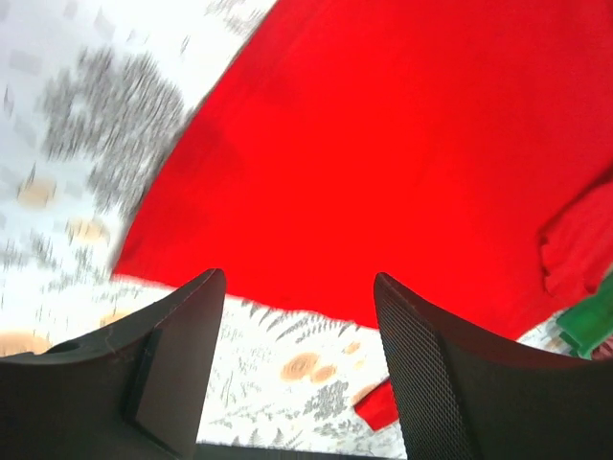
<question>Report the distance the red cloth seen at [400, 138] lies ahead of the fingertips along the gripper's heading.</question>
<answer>0.109 m.</answer>
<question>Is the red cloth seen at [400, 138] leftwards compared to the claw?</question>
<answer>No.</answer>
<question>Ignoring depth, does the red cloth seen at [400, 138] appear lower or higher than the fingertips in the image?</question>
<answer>Higher.</answer>
